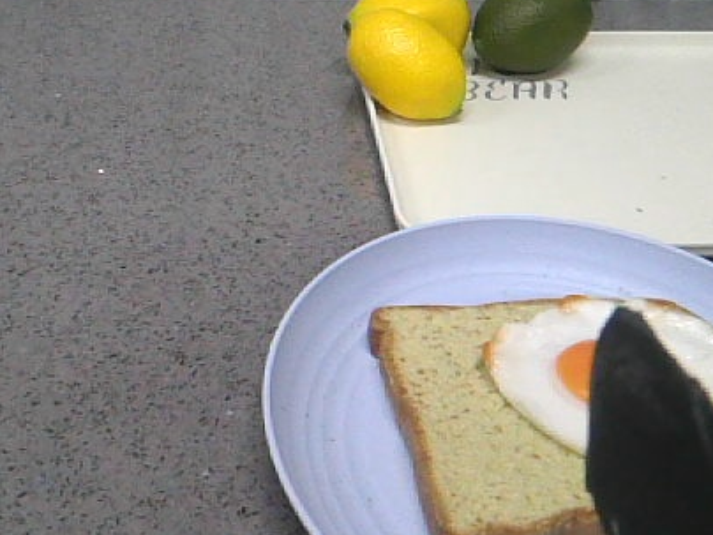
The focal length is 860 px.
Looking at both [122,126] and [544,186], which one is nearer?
[544,186]

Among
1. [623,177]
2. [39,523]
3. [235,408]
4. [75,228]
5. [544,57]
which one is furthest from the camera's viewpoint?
[544,57]

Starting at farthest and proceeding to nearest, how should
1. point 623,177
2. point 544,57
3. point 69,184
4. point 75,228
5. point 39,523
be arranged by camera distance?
point 544,57 → point 623,177 → point 69,184 → point 75,228 → point 39,523

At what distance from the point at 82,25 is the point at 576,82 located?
14.38 inches

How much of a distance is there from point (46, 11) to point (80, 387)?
0.419 m

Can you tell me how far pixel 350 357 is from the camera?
14.14 inches

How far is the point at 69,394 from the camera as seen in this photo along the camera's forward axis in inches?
13.50

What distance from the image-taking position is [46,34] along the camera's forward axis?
0.621 m

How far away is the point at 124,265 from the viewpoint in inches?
16.16

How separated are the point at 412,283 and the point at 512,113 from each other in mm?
209

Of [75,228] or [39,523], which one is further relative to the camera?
[75,228]

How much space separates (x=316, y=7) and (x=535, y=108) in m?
0.226

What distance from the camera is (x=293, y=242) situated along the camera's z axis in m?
0.435

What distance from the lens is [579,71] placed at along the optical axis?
0.611 meters

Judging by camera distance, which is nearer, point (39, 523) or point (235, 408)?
point (39, 523)

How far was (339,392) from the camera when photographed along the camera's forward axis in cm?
34.6

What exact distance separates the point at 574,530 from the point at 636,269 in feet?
0.485

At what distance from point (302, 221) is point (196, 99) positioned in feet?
0.506

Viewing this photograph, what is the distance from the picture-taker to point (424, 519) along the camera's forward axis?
0.302 meters

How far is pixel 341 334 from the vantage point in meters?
0.364

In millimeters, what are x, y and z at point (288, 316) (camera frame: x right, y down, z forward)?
(-27, 19, 339)

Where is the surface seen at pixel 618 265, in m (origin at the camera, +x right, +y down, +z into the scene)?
(0.118, -0.001, 0.400)

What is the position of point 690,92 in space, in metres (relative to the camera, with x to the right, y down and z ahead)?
(0.224, -0.118, 0.592)
